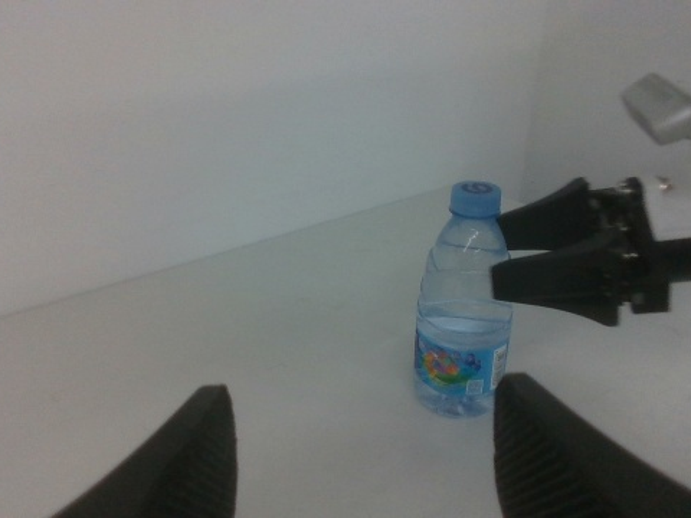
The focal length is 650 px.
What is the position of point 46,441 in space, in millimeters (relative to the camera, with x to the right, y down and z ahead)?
(-206, 126, 453)

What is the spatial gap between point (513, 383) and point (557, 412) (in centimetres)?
1.1

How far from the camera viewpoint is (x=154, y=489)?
0.268 feet

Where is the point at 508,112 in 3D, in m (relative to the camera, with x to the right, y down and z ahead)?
(0.237, -0.212, 0.946)

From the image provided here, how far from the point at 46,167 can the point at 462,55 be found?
0.53 m

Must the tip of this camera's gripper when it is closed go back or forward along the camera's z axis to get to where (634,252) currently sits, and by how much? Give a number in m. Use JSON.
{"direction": "forward", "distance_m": 0.243}

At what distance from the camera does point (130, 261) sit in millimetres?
658

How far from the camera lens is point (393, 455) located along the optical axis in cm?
43.8

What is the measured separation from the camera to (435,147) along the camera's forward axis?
2.862 feet

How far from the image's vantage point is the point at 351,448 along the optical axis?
446 mm

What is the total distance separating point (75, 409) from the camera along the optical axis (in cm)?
48.6

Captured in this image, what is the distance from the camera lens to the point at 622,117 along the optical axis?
0.88 m

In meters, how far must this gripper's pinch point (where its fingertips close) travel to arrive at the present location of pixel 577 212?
0.34

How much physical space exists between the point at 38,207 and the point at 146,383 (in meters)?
0.19

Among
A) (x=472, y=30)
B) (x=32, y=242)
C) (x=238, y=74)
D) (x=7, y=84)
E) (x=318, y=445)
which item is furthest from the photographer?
(x=472, y=30)

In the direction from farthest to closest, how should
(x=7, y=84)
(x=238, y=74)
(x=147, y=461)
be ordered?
(x=238, y=74) → (x=7, y=84) → (x=147, y=461)

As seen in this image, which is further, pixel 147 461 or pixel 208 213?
pixel 208 213

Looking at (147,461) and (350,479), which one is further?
(350,479)

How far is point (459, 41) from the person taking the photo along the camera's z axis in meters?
0.83

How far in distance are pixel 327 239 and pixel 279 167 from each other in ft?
0.37

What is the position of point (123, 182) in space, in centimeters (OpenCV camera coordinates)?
(-20.9, -7.3, 61.7)

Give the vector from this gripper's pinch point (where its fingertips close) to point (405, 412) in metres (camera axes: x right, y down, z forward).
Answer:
(0.039, 0.082, 0.362)

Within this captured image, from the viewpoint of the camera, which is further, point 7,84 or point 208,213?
point 208,213

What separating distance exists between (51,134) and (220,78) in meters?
0.17

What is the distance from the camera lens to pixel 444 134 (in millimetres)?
874

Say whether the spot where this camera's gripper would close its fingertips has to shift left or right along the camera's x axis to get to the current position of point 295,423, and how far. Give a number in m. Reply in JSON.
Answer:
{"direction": "left", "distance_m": 0.041}

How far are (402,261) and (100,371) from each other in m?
0.34
